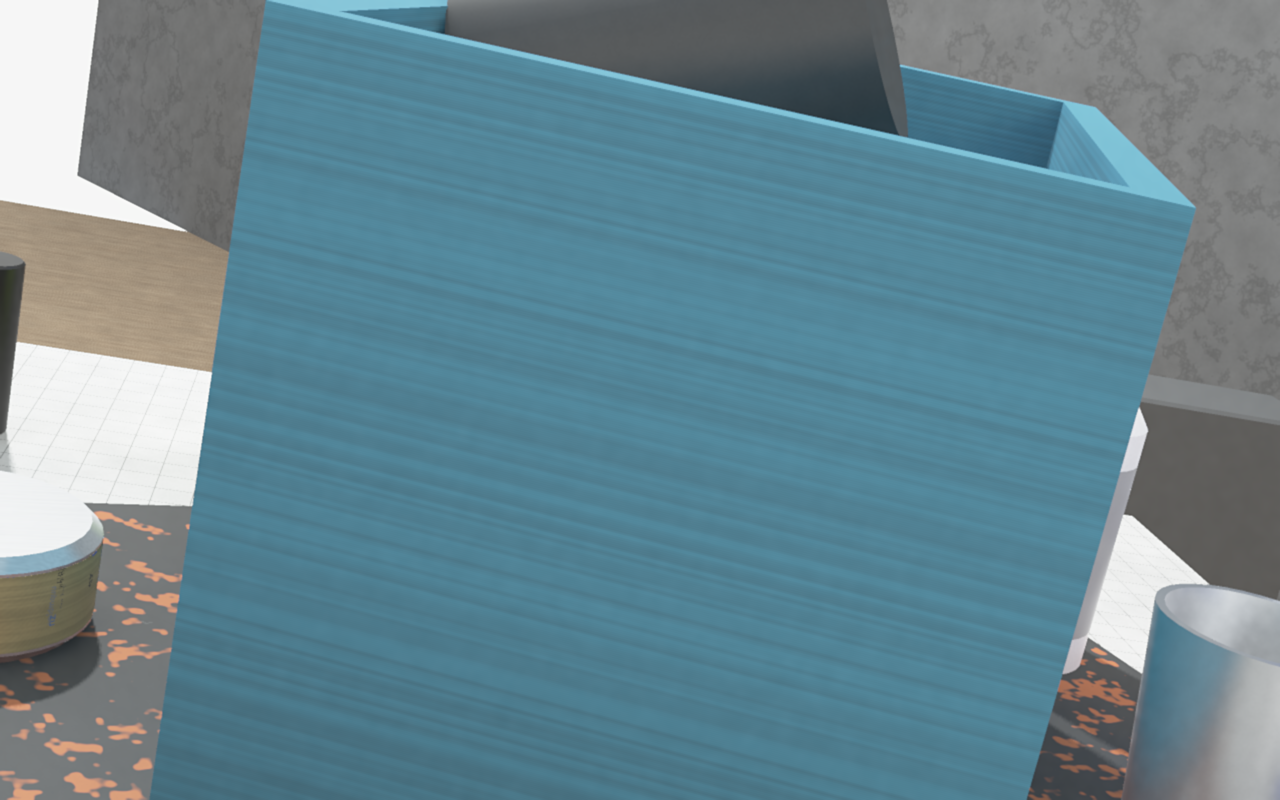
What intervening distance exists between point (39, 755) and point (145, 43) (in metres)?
4.849

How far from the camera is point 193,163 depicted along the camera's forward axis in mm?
4913

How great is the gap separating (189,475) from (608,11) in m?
0.350

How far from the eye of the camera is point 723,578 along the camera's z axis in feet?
1.306

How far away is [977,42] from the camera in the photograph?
3.136m

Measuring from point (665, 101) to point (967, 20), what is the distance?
2.893 m

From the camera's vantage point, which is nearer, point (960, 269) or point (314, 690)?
point (960, 269)

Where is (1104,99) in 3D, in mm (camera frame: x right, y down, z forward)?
(767, -496, 2969)

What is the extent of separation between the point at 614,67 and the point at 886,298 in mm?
123

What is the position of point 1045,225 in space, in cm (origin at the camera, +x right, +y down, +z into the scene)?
(8.3, -3.6, 36.9)

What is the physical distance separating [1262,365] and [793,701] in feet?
8.452

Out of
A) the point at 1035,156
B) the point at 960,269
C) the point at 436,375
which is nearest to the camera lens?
the point at 960,269

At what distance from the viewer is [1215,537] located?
197.3 cm

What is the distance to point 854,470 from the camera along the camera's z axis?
387 millimetres

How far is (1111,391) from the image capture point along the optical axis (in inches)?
14.72

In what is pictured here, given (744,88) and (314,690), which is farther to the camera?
(744,88)

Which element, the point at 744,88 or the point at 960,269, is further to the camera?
the point at 744,88

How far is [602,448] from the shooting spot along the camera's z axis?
1.300ft

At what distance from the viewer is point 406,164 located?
0.390 metres

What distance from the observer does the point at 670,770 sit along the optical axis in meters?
0.411

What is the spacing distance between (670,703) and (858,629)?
0.047 m

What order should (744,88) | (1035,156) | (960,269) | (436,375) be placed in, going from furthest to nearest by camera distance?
(1035,156) → (744,88) → (436,375) → (960,269)

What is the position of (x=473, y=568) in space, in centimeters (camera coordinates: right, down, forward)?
(-3.8, 3.8, 40.8)
